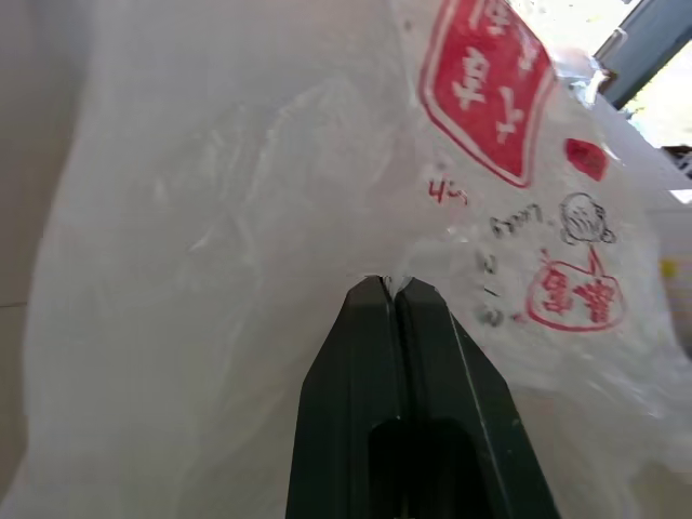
Q1. Which is the far one, the spot at pixel (600, 247) or the spot at pixel (364, 342)?
A1. The spot at pixel (600, 247).

Q2. Which is the far one, the spot at pixel (424, 355) or the spot at pixel (420, 193)?
A2. The spot at pixel (420, 193).

Q3. Which is the far one, the spot at pixel (441, 308) or the spot at pixel (588, 322)?
A3. The spot at pixel (588, 322).

Q4. Tell me the distance between the camera and the spot at pixel (526, 158). Roughly is fine.
A4. 15 cm.

Q5. Distance from the spot at pixel (588, 322) to the spot at pixel (526, 158)? Roughly is fine.
A5. 6 cm.

